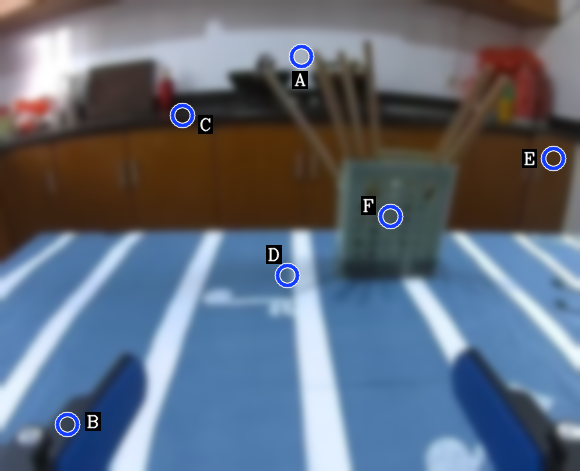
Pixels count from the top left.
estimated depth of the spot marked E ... 1.6 m
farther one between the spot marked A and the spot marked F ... the spot marked A
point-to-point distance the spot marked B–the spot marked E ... 2.2 m
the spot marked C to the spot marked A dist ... 0.8 m
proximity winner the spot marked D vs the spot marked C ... the spot marked D
